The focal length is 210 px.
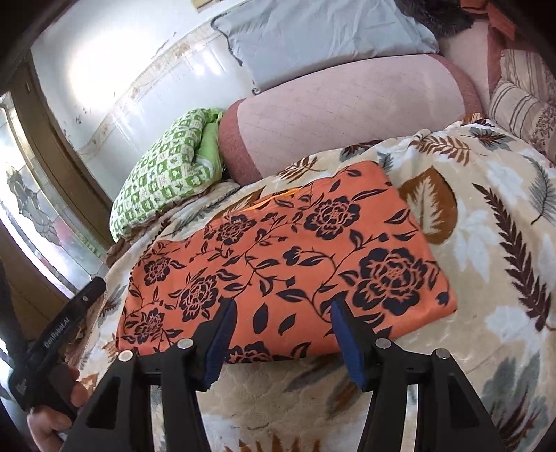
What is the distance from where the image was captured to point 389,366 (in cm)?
6.1

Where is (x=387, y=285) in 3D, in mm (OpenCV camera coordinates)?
(94, 36, 168)

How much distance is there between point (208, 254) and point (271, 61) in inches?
22.79

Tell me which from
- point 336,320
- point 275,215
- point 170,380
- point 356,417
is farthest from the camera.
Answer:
point 275,215

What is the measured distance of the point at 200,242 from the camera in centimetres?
38.1

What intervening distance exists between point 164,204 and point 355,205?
51.2 cm

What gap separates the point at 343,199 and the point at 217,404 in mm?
304

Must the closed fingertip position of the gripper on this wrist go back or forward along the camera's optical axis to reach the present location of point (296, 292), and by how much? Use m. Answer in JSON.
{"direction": "forward", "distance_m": 0.085}

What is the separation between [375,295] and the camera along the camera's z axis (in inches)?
6.64

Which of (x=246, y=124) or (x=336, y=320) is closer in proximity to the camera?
(x=336, y=320)

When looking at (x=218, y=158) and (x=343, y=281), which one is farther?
(x=218, y=158)

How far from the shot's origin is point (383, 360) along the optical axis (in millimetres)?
64

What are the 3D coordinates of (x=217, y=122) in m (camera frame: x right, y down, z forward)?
(-0.220, -0.423, 0.630)

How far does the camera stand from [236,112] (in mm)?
530

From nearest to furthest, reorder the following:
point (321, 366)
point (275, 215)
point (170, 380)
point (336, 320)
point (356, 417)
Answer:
1. point (170, 380)
2. point (336, 320)
3. point (356, 417)
4. point (321, 366)
5. point (275, 215)

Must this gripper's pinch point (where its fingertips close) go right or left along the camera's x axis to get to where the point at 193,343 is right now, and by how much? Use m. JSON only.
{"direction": "left", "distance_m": 0.037}

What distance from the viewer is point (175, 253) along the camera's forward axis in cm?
38.6

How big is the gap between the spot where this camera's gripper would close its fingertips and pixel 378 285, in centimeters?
9.6

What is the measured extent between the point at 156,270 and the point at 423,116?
28.71 inches

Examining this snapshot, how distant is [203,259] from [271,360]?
0.22 metres

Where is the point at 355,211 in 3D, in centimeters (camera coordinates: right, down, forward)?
(9.4, -4.2, 25.7)

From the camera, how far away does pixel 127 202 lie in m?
0.56

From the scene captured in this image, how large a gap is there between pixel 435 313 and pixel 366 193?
0.591 feet

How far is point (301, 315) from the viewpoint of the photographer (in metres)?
0.19

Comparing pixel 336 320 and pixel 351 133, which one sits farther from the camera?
pixel 351 133

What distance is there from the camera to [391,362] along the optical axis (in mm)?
62

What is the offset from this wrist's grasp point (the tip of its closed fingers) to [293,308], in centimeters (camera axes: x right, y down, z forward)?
(1.1, 2.6, 7.2)
